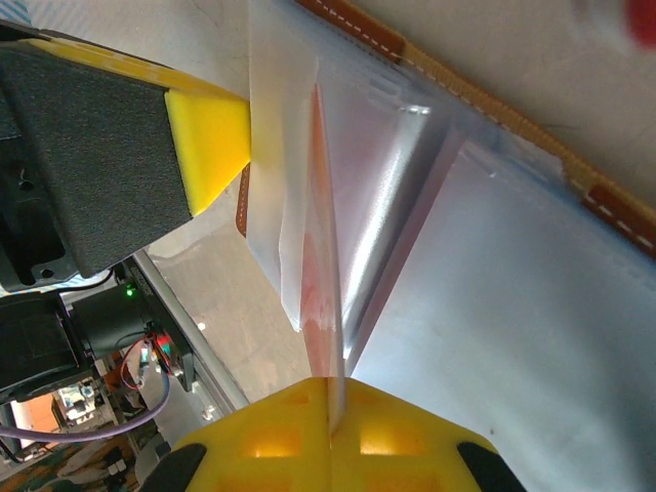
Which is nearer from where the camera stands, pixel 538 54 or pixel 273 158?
pixel 538 54

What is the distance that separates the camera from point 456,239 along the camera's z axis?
0.291 feet

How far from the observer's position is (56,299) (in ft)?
1.165

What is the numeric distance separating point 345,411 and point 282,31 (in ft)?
0.293

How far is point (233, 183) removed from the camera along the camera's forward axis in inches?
6.93

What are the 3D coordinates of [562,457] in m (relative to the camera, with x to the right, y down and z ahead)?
(0.054, 0.048, 0.090)

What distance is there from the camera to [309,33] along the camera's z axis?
0.094m

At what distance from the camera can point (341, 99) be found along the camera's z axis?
91 mm

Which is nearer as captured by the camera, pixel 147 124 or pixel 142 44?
pixel 147 124

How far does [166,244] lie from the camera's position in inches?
11.84

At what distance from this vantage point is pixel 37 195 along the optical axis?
0.344 feet

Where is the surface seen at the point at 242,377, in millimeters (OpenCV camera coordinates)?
(-53, 85, 262)

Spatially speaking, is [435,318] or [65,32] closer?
[435,318]

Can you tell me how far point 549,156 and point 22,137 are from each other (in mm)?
116

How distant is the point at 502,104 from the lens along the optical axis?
74 mm

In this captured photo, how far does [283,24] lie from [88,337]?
35.6 cm

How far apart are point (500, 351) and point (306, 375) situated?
10.8 cm
